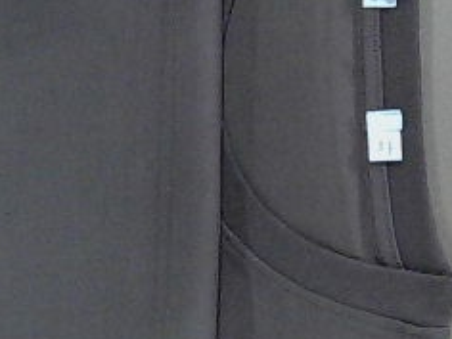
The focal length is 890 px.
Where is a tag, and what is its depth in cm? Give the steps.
Location: (384, 123)
Endpoints: (384, 110), (384, 161)
Size in the image = 161 − 110 = 51 px
True size ≈ 1.9 cm
Distance from the camera = focal length × true size / size in the image = 890 × 1.9 / 51 = 33.2 cm
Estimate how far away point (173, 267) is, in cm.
34.0
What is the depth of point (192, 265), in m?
0.338
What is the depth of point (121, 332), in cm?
34.4
